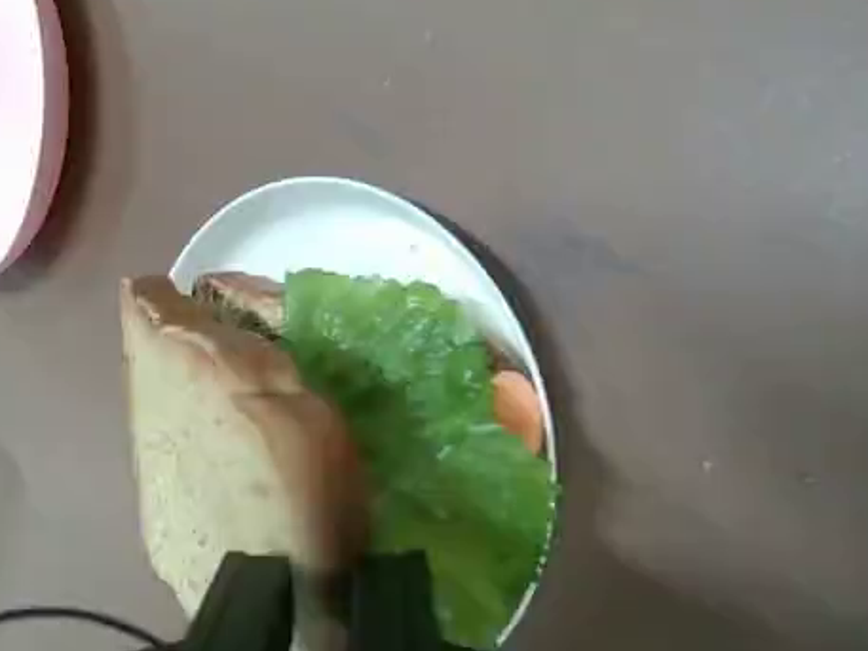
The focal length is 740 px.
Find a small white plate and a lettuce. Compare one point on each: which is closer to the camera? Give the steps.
Small white plate: at (340, 226), depth ~ 25.9 cm
Lettuce: at (392, 350), depth ~ 21.6 cm
Compare the depths: 21.6 < 25.9
Answer: lettuce
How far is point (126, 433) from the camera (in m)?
0.36
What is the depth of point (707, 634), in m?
0.20
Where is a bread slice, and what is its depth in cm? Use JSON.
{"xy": [295, 488], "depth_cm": 14.3}
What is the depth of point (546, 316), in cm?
22.4
